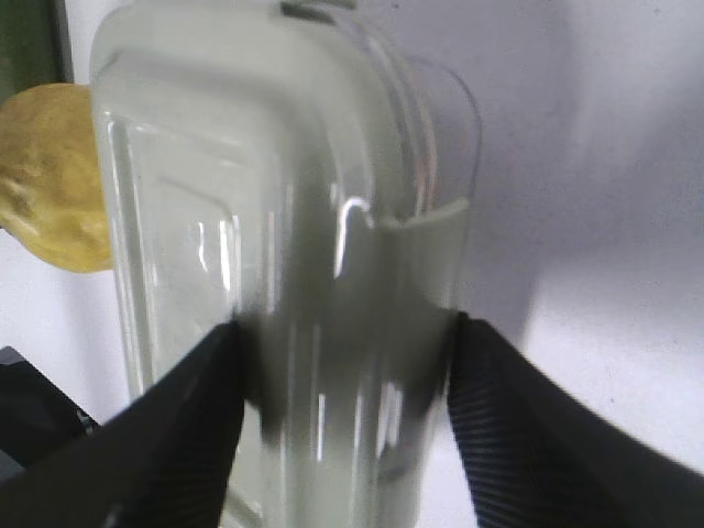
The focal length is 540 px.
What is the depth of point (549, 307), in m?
0.143
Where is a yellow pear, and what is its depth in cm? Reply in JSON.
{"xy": [52, 206], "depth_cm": 19.2}
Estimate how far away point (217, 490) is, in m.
0.096
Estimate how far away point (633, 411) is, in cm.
13.6
